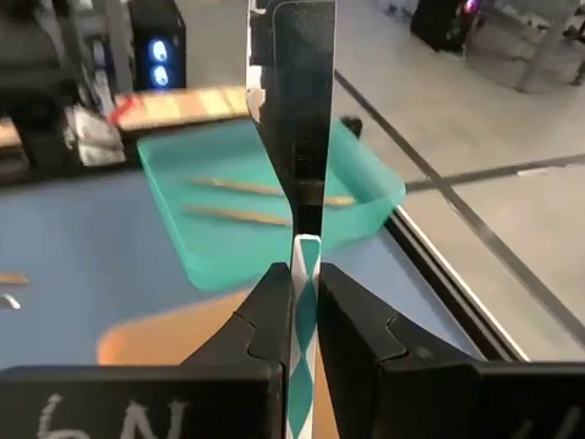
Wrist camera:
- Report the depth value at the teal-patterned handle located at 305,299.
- Relative to the camera, the teal-patterned handle located at 305,299 sits at a depth of 3.8 inches.
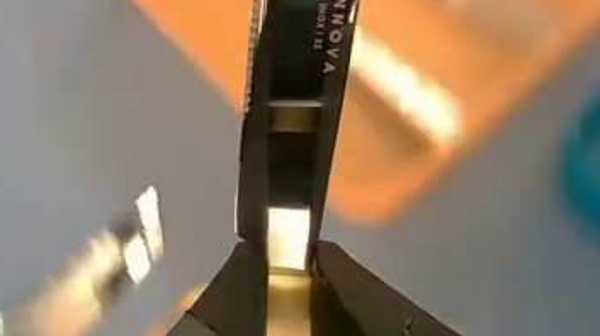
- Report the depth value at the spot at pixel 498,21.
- Relative to the camera, the spot at pixel 498,21 sits at a depth of 11.3 inches.
